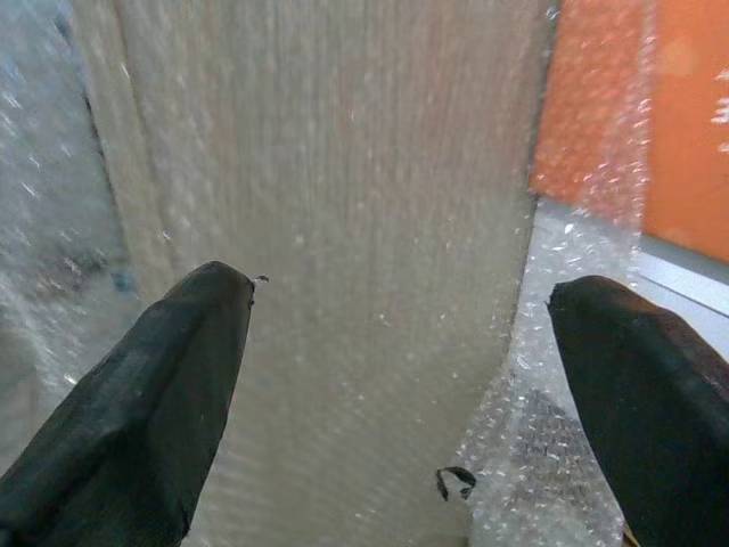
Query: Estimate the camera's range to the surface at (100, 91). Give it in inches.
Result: 6.2in
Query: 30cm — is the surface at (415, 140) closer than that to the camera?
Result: yes
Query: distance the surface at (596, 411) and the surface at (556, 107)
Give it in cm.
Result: 23.1cm
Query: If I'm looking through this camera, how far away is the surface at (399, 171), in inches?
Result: 9.1in
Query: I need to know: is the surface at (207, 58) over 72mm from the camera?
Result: yes
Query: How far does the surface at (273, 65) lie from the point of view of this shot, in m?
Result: 0.177m
